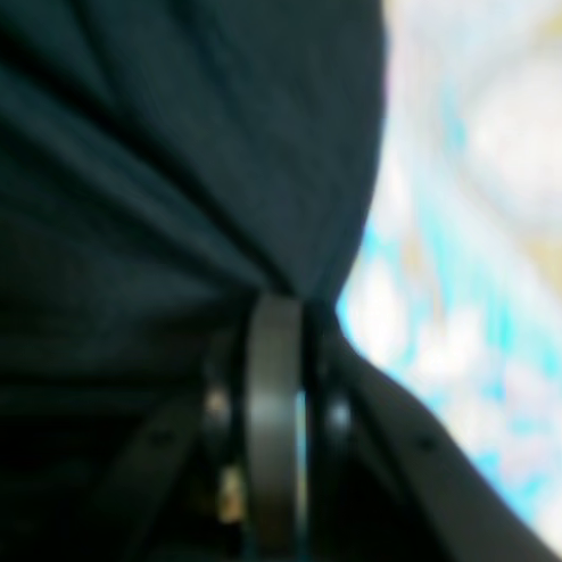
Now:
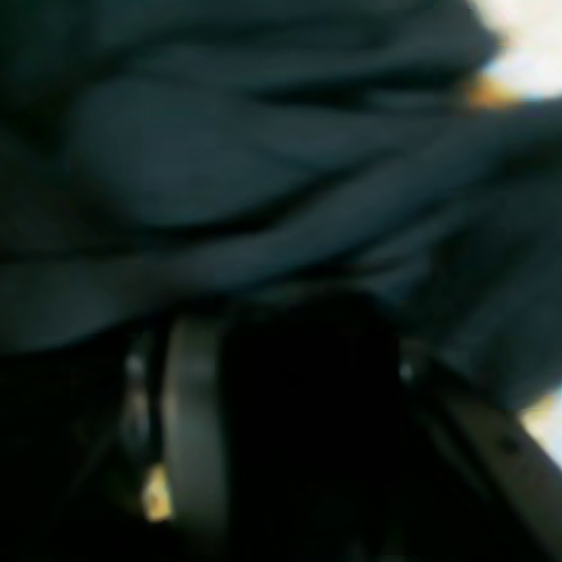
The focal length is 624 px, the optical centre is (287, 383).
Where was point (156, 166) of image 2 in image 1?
out of view
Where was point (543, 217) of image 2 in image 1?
out of view
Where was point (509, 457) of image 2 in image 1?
on the gripper
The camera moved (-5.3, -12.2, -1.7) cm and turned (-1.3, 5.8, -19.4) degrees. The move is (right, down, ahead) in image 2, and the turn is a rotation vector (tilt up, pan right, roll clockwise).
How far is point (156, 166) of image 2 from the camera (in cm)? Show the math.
Match in image 1: out of view, so can't triangulate
Depth ~ 10.8 cm
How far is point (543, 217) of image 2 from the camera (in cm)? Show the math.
Match in image 1: out of view, so can't triangulate
Depth ~ 12.2 cm
